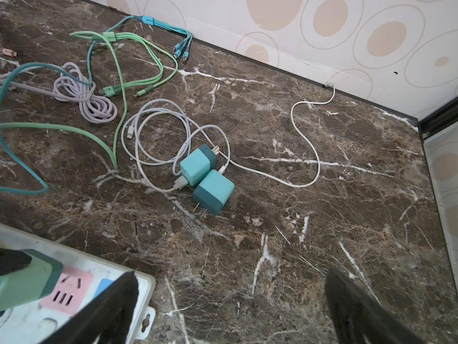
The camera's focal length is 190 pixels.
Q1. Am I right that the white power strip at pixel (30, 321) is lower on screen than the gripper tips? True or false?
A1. True.

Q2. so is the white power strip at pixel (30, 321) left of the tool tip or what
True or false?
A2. true

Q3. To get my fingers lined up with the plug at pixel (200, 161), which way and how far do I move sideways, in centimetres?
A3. From here, 3.8 centimetres left.

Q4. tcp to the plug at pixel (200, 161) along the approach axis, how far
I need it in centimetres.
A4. 16.9 centimetres from the fingertips.

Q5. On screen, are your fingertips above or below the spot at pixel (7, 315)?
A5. In the picture, the fingertips are above the spot at pixel (7, 315).

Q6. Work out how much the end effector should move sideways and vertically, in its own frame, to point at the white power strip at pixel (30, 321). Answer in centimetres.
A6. Move 17.8 centimetres left and 10.3 centimetres down.

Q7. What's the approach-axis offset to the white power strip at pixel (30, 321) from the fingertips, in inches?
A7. The white power strip at pixel (30, 321): 1.4 inches.

